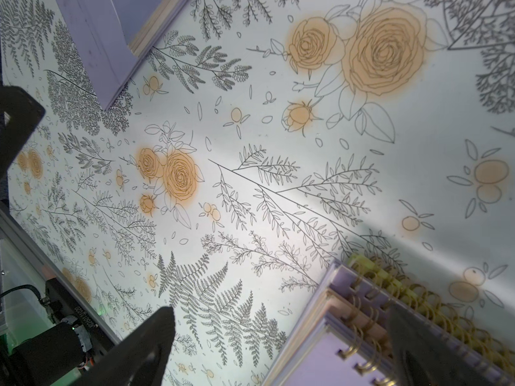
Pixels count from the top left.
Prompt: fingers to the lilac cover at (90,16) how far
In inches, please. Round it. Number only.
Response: 12

